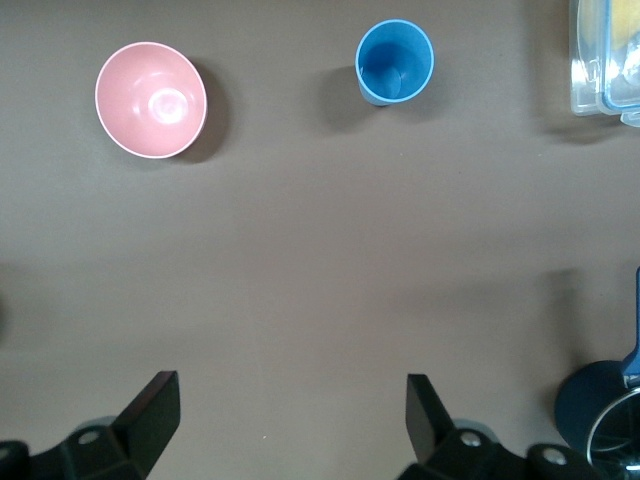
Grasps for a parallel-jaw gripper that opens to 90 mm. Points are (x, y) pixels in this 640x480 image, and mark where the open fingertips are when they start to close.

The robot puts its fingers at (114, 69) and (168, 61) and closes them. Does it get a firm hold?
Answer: No

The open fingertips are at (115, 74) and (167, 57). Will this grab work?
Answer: No

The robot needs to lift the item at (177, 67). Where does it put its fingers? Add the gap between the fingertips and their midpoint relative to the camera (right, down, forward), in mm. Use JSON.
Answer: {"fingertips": [[159, 108], [163, 41]], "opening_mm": 83, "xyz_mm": [-209, -216, 497]}

